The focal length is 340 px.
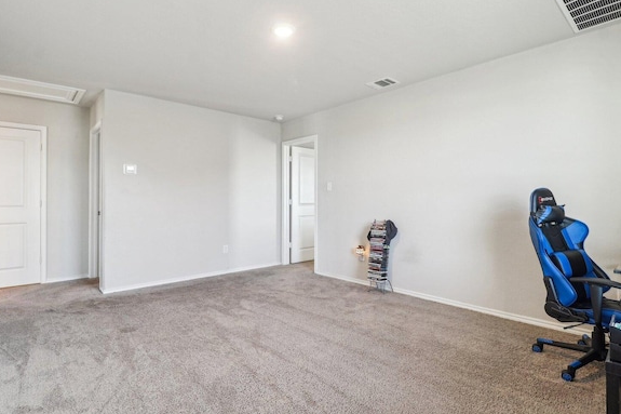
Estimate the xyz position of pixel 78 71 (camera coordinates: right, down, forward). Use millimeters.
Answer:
(-2437, -1421, 3645)

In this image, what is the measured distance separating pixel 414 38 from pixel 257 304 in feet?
9.89

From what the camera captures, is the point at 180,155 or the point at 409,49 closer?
the point at 409,49

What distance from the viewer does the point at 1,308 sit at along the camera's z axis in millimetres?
3690

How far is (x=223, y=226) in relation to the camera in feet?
17.4

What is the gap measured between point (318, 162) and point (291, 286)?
1903mm

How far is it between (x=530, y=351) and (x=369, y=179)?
8.51ft

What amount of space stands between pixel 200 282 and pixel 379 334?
9.19 feet

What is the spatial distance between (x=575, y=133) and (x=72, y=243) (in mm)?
6141

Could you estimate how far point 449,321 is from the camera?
3.17 m

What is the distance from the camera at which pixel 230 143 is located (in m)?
5.37

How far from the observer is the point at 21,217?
464 centimetres

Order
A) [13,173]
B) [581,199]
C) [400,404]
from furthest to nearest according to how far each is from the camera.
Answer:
[13,173]
[581,199]
[400,404]

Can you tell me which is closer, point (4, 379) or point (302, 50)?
point (4, 379)

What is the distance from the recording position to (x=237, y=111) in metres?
5.26

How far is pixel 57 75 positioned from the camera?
3754mm

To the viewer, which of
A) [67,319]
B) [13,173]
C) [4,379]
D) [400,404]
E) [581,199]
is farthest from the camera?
[13,173]

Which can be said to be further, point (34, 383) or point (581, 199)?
point (581, 199)

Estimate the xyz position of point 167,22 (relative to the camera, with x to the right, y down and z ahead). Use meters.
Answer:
(-1.09, -1.41, 2.62)

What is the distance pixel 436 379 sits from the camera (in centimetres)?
215

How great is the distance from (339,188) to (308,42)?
235cm

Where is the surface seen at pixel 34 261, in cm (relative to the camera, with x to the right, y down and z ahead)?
(-372, 72, 475)

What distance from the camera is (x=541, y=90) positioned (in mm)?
2966
